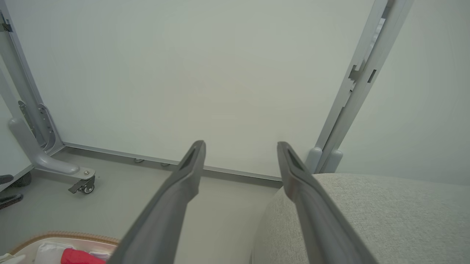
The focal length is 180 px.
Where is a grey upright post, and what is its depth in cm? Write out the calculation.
Position in the image: (352, 95)
Endpoints: (343, 78), (370, 90)
Apparent size = sqrt((370 - 343)^2 + (90 - 78)^2) = 30 px
Real size ≈ 8.2 cm
Depth = focal length * real size / apparent size = 180 * 8.2 / 30 = 49.2 cm
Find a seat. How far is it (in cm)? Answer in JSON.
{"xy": [385, 216], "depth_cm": 23.9}
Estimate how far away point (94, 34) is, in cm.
46.7
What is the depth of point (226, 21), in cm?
42.8
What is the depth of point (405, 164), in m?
0.58
